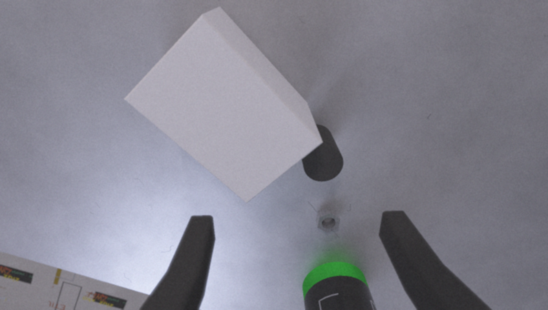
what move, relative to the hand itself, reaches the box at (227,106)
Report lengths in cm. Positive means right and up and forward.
-2.8, 2.7, 5.1
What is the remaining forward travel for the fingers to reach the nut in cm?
11.1
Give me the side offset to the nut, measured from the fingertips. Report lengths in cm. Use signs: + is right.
3.7
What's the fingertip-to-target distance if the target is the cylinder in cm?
8.6
